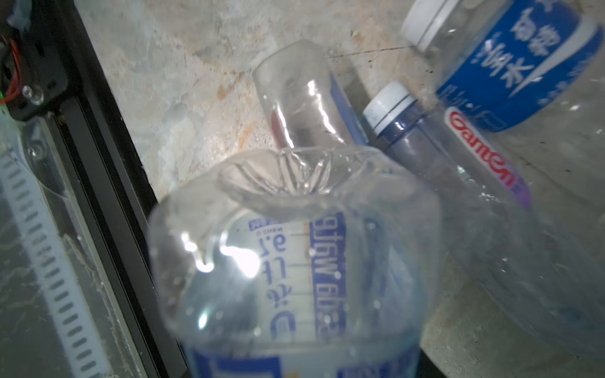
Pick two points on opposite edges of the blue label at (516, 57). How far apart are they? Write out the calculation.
Actual size ≈ 4.4 cm
Endpoints: (488, 34), (559, 94)
Size in the image = √((559 − 488)² + (94 − 34)²) = 93 px
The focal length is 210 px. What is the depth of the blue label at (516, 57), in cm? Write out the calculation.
Depth = focal length × actual size / size in the image = 210 × 4.4 / 93 = 9.9 cm
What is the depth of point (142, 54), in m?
0.198
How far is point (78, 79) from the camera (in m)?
0.202
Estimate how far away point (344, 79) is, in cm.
17.7
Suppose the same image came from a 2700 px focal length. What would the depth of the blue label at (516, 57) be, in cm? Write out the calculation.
Depth = focal length × actual size / size in the image = 2700 × 4.4 / 93 = 127.7 cm
